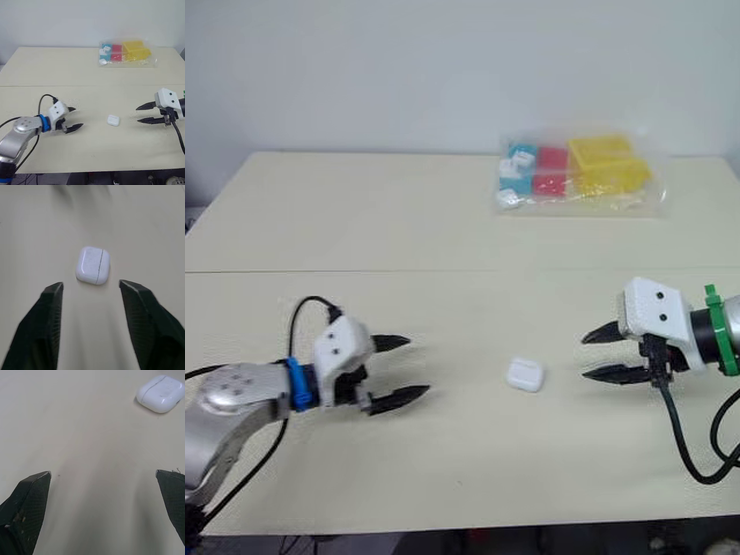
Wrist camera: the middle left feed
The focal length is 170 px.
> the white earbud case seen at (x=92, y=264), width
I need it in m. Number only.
0.04
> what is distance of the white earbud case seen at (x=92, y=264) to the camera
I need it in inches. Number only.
8
